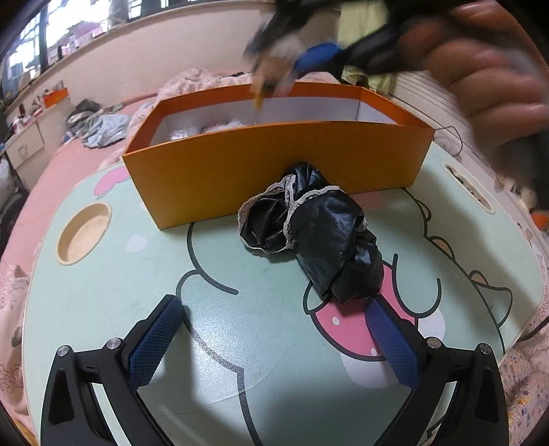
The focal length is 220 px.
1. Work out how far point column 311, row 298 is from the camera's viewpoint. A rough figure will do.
11 cm
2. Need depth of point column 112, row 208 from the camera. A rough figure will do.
16 cm
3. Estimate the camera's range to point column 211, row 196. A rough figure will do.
13 cm
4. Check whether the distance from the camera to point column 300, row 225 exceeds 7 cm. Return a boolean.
true
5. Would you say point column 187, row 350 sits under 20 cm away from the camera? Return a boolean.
true
